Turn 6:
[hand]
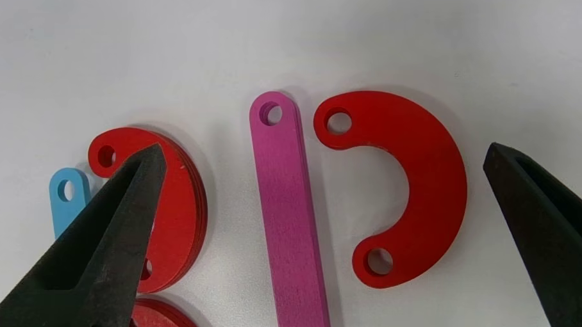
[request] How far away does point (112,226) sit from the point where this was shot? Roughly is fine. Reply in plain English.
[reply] Its depth is about 9 cm.
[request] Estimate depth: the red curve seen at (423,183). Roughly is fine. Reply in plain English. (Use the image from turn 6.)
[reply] 13 cm, roughly.
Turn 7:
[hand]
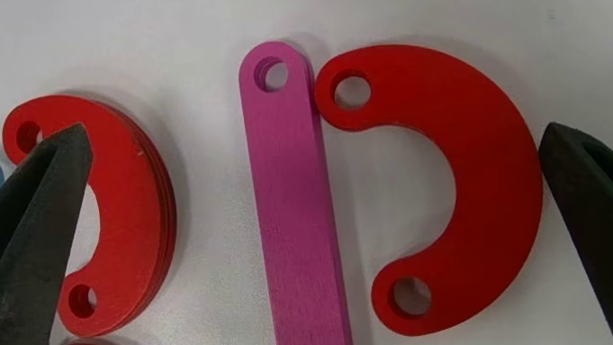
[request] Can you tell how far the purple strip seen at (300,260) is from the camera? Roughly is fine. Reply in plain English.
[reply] Looks like 14 cm.
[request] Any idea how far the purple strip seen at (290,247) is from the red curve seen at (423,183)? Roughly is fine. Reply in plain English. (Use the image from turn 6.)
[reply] Somewhere around 5 cm.
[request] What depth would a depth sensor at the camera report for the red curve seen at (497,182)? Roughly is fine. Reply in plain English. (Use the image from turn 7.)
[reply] Around 13 cm.
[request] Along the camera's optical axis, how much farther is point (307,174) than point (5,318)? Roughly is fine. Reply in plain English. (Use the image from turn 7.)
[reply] About 6 cm further away.
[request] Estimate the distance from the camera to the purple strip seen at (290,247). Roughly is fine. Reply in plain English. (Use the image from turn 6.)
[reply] The purple strip seen at (290,247) sits about 15 cm away.
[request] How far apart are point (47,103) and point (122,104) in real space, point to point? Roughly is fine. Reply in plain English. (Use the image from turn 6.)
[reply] Estimated: 5 cm.
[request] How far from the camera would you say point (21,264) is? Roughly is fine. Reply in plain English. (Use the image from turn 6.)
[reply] Close to 20 cm.
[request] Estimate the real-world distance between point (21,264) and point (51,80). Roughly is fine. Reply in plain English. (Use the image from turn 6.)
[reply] Around 9 cm.
